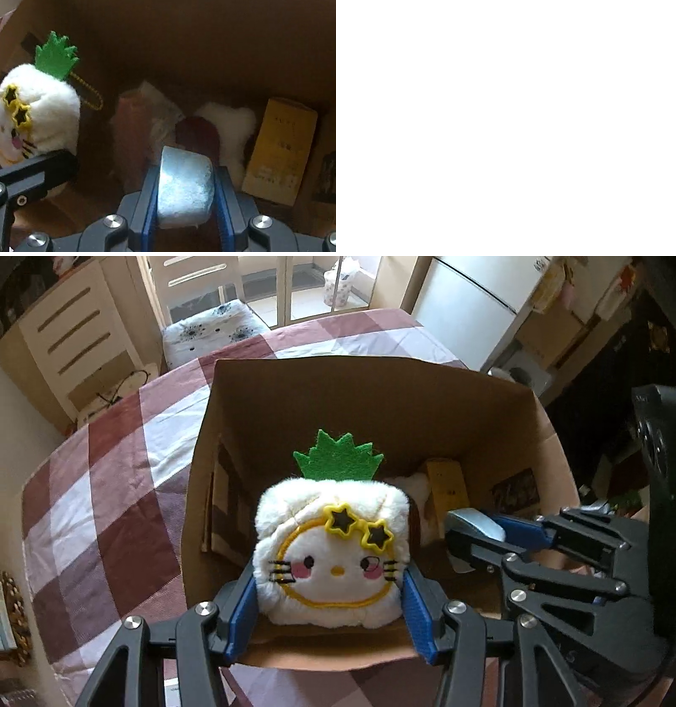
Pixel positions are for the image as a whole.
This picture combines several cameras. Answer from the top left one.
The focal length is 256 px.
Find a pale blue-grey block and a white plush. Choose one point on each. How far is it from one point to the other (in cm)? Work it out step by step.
Pale blue-grey block: at (185, 184), depth ≈ 10.5 cm
White plush: at (229, 125), depth ≈ 19.9 cm
Gap in the image plane ≈ 3.8 cm
Depth gap = 19.9 - 10.5 = 9.4 cm
Distance = √(gap in the image plane² + depth gap²) = √(3.8² + 9.4²) = 10.1 cm
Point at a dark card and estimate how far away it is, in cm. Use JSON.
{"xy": [335, 169], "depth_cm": 12.1}
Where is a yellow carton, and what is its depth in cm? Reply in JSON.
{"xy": [283, 146], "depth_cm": 18.8}
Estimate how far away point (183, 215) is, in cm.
9.7
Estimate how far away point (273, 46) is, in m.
0.146
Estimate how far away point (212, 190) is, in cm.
10.6
